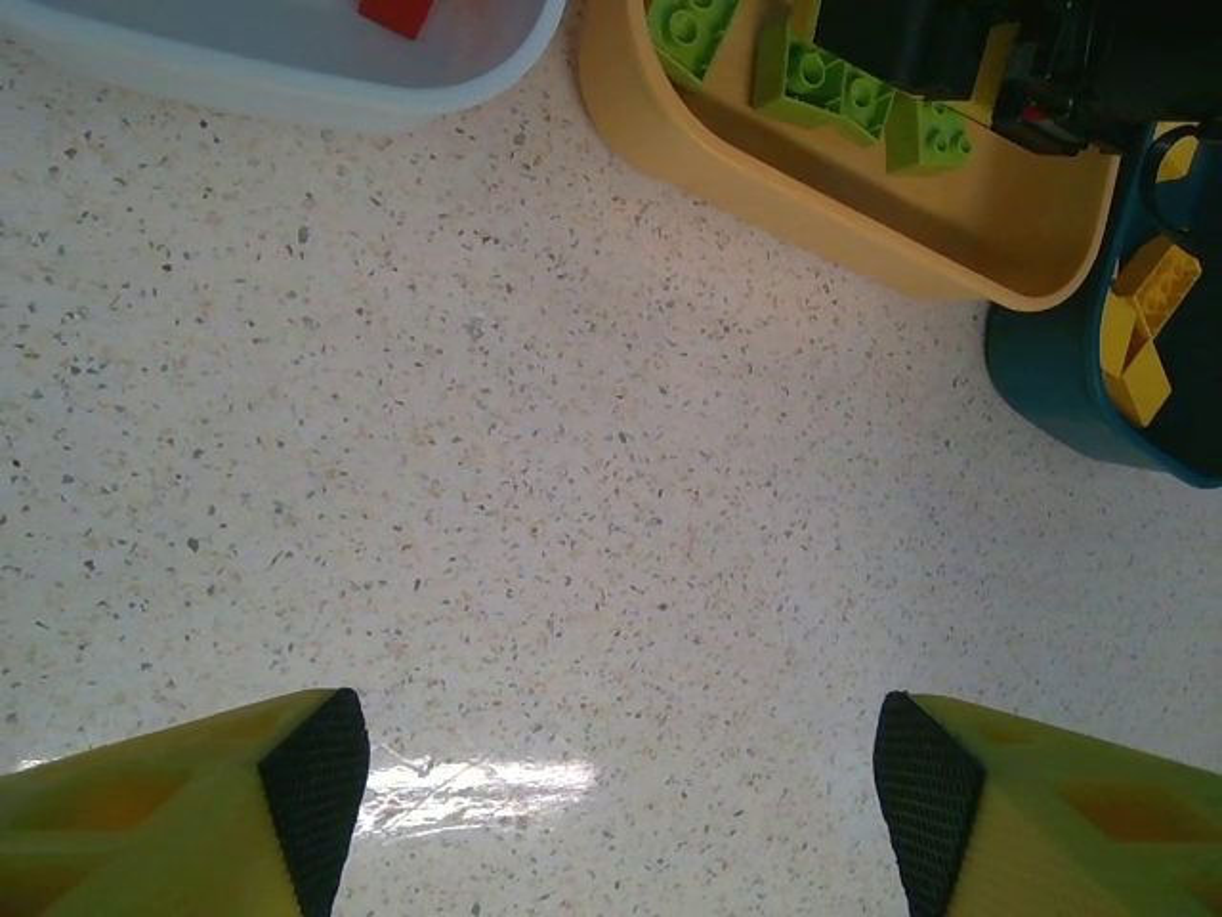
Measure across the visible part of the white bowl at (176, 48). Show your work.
Real span ≈ 12.1 cm
Edge pixels: (63, 66), (529, 66)
Span in pixels = 529 − 63 = 466 px
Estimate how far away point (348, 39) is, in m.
0.239
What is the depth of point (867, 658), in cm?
37.0
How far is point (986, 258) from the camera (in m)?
0.345
